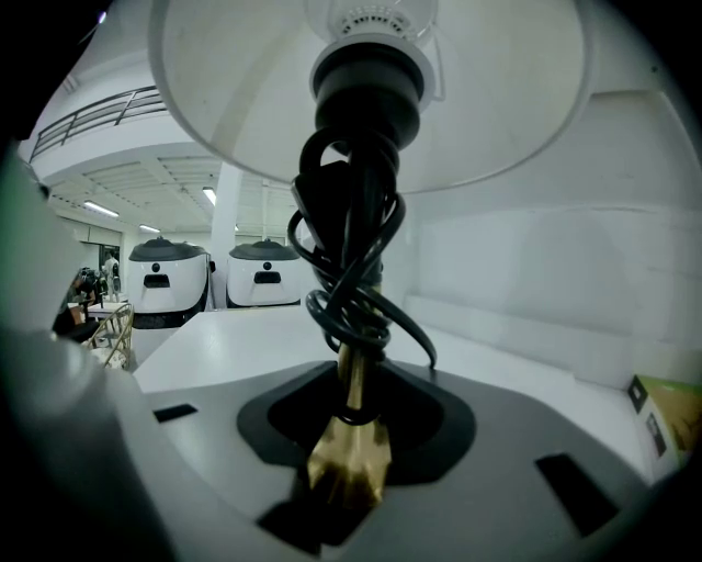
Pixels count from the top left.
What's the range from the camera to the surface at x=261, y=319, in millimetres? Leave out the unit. 420
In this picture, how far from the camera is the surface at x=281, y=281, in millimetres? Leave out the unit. 1031
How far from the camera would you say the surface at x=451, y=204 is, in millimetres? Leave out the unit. 342
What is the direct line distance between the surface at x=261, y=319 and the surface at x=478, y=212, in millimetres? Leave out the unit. 596
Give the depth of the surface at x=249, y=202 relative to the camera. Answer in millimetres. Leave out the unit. 3177
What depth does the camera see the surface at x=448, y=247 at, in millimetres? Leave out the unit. 357
